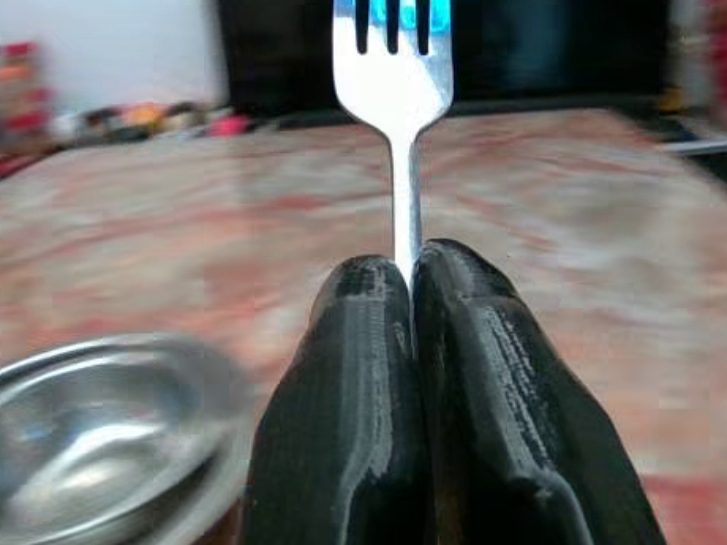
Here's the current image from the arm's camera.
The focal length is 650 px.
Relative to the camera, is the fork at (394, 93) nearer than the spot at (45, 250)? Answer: Yes.
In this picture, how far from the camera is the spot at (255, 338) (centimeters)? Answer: I'd estimate 42.6 centimeters.
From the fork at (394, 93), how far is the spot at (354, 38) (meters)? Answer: Looks like 0.015 meters.
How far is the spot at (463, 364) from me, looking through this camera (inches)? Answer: It's about 2.7 inches away.
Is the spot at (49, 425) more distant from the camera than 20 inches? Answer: No.
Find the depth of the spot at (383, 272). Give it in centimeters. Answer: Its depth is about 9.1 centimeters.
